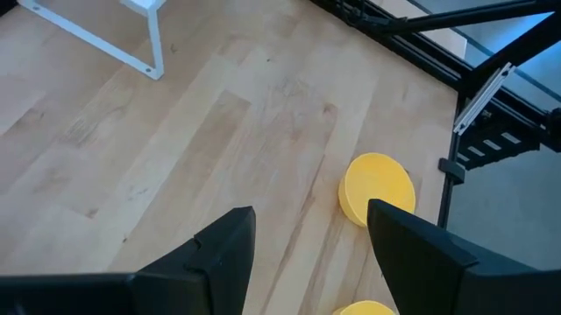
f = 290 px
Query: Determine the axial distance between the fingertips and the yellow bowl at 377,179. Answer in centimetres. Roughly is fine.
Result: About 33 cm along the axis.
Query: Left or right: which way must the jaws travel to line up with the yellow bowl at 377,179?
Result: Looks like right.
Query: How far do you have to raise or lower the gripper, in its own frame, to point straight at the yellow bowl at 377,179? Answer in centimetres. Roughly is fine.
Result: Move 13 cm down.
